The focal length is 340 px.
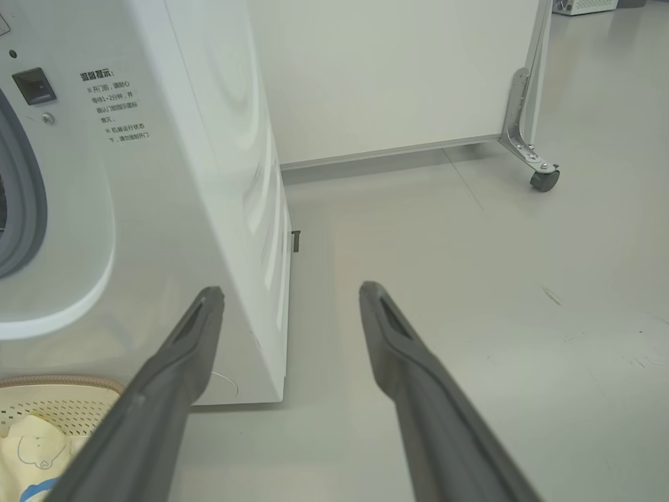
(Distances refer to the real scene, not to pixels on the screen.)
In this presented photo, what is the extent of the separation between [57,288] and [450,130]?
89.6 cm

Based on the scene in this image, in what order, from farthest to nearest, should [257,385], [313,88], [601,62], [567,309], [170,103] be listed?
[601,62]
[313,88]
[567,309]
[257,385]
[170,103]

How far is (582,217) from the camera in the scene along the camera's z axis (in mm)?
767

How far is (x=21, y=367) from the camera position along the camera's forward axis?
40.0cm

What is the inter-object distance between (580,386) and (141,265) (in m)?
0.575

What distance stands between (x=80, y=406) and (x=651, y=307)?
871 millimetres

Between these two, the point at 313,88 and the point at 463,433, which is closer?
the point at 463,433

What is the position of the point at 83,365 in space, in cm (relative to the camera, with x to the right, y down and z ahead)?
(-31.9, 14.7, 40.1)

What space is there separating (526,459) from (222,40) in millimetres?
591

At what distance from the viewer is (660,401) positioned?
479mm

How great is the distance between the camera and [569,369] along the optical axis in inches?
20.67

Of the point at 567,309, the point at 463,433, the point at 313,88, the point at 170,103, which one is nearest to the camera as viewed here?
the point at 463,433

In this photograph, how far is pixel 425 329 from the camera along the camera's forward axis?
1.938ft

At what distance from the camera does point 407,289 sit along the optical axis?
2.170 ft

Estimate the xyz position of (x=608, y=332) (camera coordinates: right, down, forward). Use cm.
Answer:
(41.2, 12.4, 56.3)

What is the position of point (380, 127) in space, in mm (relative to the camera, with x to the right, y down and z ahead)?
(112, -311, 882)

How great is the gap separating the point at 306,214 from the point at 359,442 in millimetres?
547

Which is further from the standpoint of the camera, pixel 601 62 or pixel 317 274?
pixel 601 62

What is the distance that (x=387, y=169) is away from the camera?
3.279ft

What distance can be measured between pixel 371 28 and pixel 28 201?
72.7cm

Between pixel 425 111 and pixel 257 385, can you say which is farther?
pixel 425 111

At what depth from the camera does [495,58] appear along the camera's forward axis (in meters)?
0.818

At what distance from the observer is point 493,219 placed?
79.3cm
